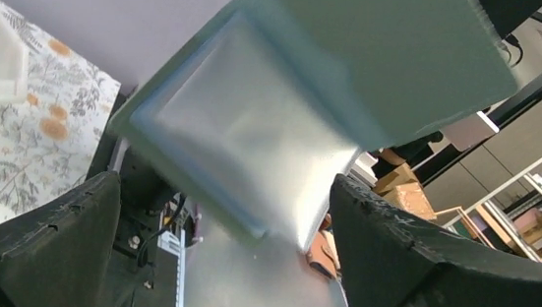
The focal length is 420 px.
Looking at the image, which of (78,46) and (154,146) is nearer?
(154,146)

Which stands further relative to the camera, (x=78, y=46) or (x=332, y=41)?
(x=78, y=46)

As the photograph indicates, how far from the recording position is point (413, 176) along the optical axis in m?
4.187

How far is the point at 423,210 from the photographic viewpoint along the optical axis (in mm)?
3254

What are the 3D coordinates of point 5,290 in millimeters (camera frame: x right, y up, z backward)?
(-46, -24, -70)

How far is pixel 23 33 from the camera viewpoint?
63.0 centimetres

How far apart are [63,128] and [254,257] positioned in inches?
13.92

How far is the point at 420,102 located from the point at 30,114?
50.5cm

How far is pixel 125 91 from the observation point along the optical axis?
0.784 meters

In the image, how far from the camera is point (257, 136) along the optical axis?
0.591ft

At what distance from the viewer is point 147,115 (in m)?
0.174

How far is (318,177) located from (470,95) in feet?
0.241

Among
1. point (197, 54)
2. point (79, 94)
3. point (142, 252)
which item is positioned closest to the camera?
point (197, 54)

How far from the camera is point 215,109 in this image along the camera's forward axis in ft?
0.551

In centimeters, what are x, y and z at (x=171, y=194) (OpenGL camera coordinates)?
(-13.0, -5.3, -54.4)

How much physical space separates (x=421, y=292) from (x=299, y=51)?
0.125m

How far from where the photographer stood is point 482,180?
14.548 feet

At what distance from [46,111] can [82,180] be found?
0.120m

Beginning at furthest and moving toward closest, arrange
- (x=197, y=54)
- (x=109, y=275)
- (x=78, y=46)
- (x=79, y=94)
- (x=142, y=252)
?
(x=78, y=46)
(x=79, y=94)
(x=142, y=252)
(x=109, y=275)
(x=197, y=54)

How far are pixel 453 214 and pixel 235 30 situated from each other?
4.516 metres

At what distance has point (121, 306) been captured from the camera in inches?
17.15

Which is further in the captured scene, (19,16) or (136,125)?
(19,16)

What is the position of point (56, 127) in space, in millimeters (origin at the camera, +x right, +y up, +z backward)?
(-291, 35, -545)
